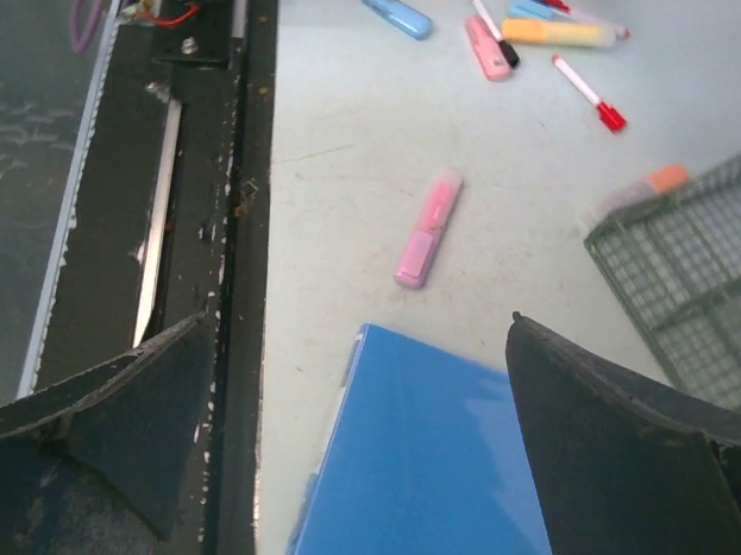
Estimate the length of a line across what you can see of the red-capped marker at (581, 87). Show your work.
True size ~ 10.6 cm
Edges: (552, 58), (622, 129)
Apparent size = sqrt((622 - 552)**2 + (129 - 58)**2) = 100 px
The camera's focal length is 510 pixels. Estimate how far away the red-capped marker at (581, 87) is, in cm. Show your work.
Depth = focal length * true size / apparent size = 510 * 10.6 / 100 = 54.1 cm
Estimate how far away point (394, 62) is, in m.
0.52
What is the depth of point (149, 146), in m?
0.43
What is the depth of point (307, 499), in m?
0.34
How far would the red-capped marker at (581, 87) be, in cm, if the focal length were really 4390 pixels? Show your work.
Depth = focal length * true size / apparent size = 4390 * 10.6 / 100 = 465.3 cm
